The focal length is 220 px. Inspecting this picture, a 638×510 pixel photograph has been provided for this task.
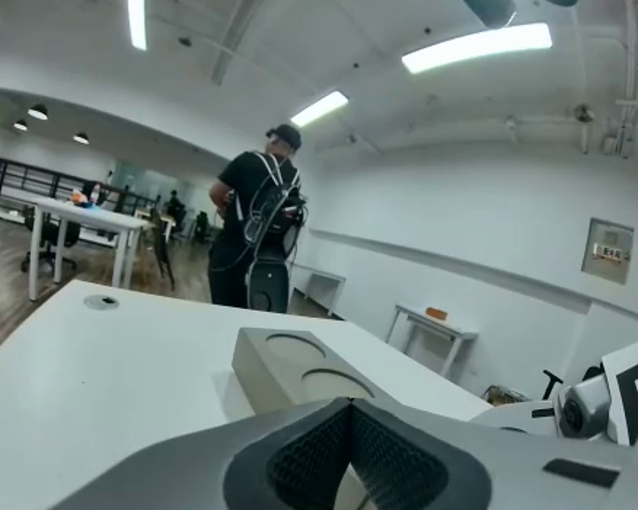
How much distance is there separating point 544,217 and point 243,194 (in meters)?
2.638

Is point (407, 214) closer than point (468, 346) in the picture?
No

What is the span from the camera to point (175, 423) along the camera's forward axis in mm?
156

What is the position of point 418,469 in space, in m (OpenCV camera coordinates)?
(0.031, 0.070, 0.047)

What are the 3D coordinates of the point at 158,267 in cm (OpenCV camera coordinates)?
(-239.3, 11.3, 298.3)

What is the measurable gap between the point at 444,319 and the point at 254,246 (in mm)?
2009

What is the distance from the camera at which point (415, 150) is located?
311.1 centimetres

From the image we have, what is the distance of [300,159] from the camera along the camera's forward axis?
180.64 inches

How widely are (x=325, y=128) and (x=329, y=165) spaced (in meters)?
1.037

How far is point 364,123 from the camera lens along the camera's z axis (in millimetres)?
3375

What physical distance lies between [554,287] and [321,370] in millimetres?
2487

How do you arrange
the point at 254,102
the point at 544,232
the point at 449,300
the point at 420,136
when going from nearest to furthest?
the point at 544,232 < the point at 449,300 < the point at 420,136 < the point at 254,102

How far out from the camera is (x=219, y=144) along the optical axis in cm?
377.9

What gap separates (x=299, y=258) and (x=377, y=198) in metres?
2.286

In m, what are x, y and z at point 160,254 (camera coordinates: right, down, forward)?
(-1.852, -0.059, 2.376)

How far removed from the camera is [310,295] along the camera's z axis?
431.1 centimetres

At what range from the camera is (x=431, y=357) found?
218.4 cm

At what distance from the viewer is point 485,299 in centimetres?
191.4

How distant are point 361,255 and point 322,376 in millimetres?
3386

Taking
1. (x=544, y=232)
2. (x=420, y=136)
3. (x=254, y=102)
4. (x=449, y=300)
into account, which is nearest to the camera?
(x=544, y=232)

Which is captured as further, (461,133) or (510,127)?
(461,133)

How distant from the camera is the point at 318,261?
442.5 cm

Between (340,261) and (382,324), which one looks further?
(340,261)
